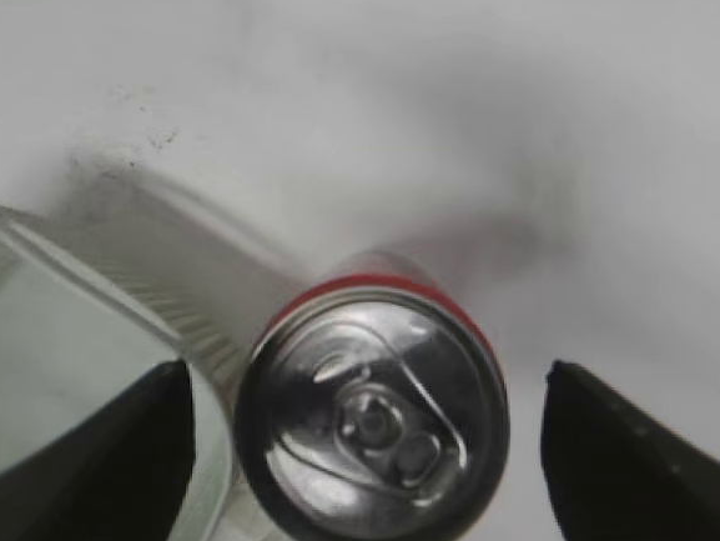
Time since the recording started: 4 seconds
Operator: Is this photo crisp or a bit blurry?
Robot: A bit blurry.
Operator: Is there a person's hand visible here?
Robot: No, none is visible.
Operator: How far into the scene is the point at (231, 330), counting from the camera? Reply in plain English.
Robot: Seen from the camera, the point at (231, 330) lies at a depth of 24.1 centimetres.
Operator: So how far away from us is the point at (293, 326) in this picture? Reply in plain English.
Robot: The distance between the lens and the point at (293, 326) is 11.0 centimetres.
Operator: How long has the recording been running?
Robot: 4 seconds
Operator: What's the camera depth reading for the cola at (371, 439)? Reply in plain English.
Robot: Relative to the camera, the cola at (371, 439) sits at a depth of 11.0 centimetres.
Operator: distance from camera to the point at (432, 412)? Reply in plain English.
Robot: The distance from the camera to the point at (432, 412) is 11.0 centimetres.
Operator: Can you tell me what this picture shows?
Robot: A drink can seen from above stands on a pale surface beside a light-coloured container, with two dark gripper fingers at the edges of the view.
